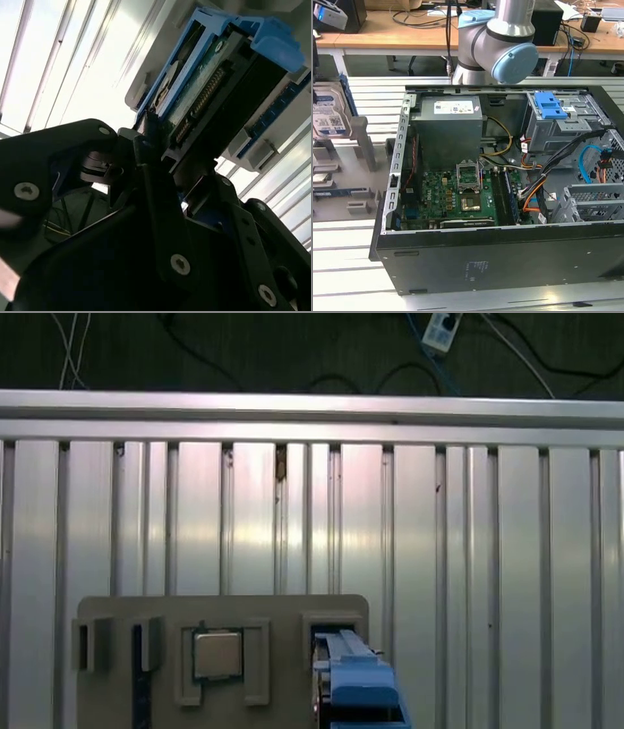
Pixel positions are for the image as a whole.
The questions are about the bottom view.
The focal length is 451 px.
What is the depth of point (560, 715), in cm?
33.4
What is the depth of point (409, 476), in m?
0.337
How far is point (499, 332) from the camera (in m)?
1.206
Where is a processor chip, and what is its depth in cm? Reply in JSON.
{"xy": [218, 654], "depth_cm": 31.0}
